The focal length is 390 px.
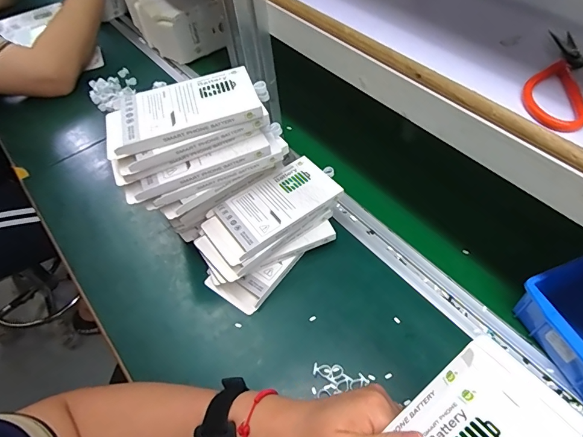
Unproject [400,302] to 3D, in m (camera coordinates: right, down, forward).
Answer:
(0.123, 0.094, 0.431)

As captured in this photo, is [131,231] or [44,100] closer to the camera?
[131,231]

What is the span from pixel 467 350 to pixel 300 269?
10.01 inches

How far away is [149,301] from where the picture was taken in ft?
1.507

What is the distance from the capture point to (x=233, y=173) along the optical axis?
16.23 inches

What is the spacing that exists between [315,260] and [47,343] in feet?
3.506

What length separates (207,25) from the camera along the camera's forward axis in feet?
2.354

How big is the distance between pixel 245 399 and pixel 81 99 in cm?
62.8

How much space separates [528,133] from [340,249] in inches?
9.95

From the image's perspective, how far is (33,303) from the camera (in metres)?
1.262

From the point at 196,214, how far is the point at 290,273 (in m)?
0.131

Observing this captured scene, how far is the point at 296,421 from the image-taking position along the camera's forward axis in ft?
0.912

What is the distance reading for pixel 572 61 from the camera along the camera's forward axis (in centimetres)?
30.2

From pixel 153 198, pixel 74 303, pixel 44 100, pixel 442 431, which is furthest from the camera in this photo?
pixel 74 303

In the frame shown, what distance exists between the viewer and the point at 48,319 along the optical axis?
1.106 metres

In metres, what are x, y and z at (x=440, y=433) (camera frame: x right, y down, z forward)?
(0.092, 0.133, 0.235)

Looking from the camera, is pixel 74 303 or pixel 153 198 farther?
pixel 74 303

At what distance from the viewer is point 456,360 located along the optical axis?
24.0 cm

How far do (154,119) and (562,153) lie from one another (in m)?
0.343

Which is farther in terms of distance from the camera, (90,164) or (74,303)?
(74,303)

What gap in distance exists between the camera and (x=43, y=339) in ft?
3.860

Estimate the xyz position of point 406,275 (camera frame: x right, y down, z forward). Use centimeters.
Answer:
(13.7, 6.8, 45.8)

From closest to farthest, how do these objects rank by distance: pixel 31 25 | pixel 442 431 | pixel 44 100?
pixel 442 431
pixel 44 100
pixel 31 25
